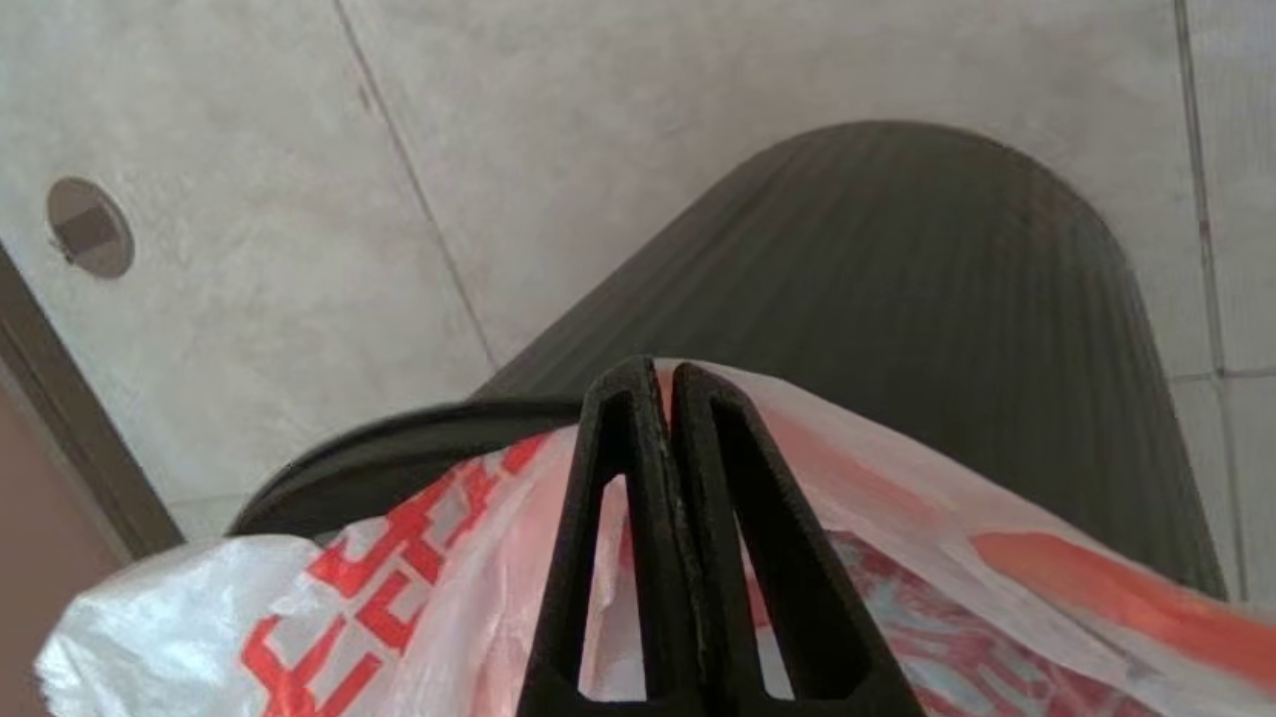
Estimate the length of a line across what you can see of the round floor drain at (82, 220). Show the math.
Physical size ≈ 6.2 cm
Edges: (53, 184), (124, 273)
Size in pixels = √((124 − 53)² + (273 − 184)²) = 114 px
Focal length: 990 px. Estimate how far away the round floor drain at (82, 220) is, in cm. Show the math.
Depth = focal length × physical size / size in pixels = 990 × 6.2 / 114 = 53.8 cm
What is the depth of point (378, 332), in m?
0.517
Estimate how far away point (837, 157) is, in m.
0.354
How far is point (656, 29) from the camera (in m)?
0.378
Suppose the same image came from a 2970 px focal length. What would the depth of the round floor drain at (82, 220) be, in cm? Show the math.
Depth = focal length × physical size / size in pixels = 2970 × 6.2 / 114 = 161.5 cm
